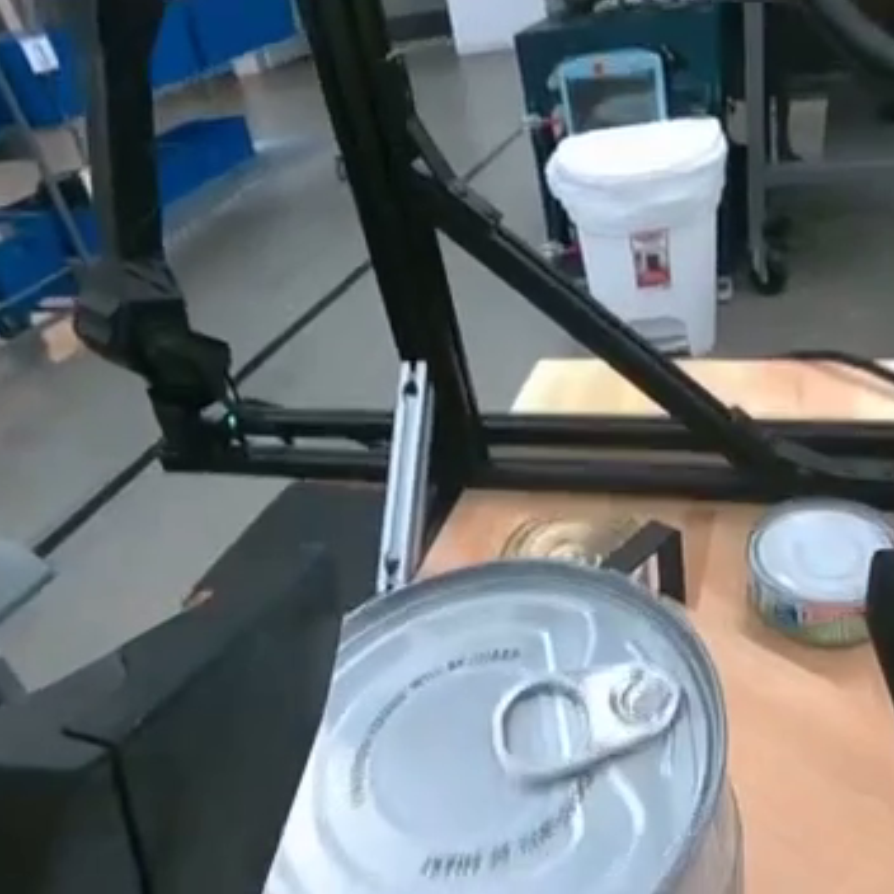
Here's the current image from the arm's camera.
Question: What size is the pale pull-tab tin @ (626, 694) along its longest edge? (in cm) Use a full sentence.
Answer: Along its longest axis, the pale pull-tab tin @ (626, 694) measures 3.2 centimeters.

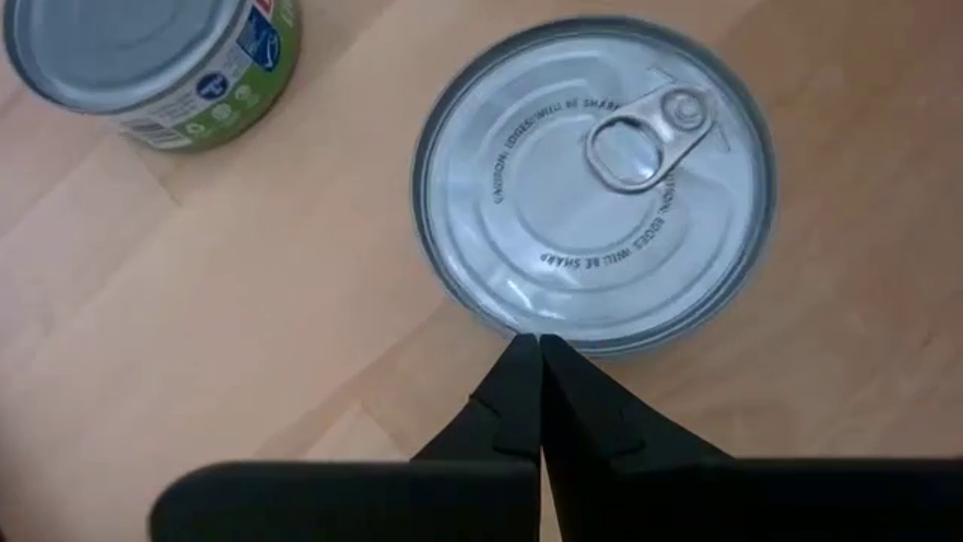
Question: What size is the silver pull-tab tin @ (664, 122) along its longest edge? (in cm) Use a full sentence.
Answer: Along its longest axis, the silver pull-tab tin @ (664, 122) measures 3.3 centimeters.

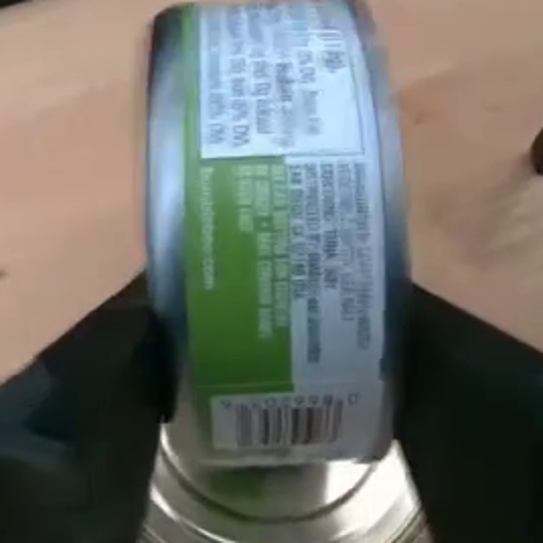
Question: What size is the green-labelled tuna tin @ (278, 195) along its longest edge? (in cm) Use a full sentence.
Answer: Along its longest axis, the green-labelled tuna tin @ (278, 195) measures 7.0 centimeters.

